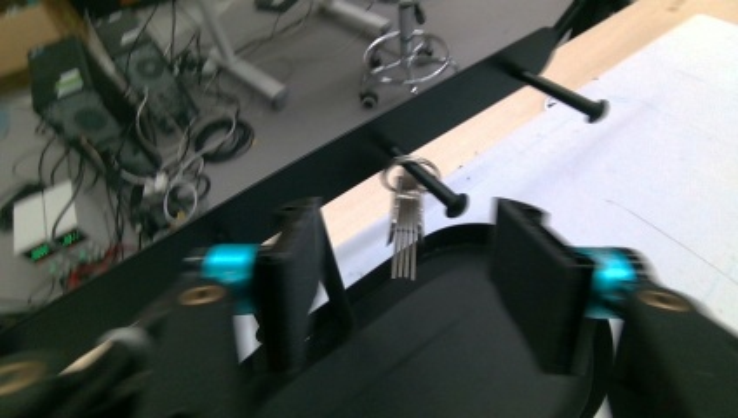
the spot at x=127, y=227 further than 3.1 feet from cam
yep
Can you estimate how far the spot at x=375, y=323 is from the spot at x=127, y=227? A rough figure will do.
4 feet
I'm wondering how far the spot at x=150, y=26 is from the spot at x=521, y=40. A rough figure will do.
8 feet
Taking depth into account, what's the distance between the spot at x=491, y=316 and the spot at x=173, y=98? A rough figure will do.
5 feet
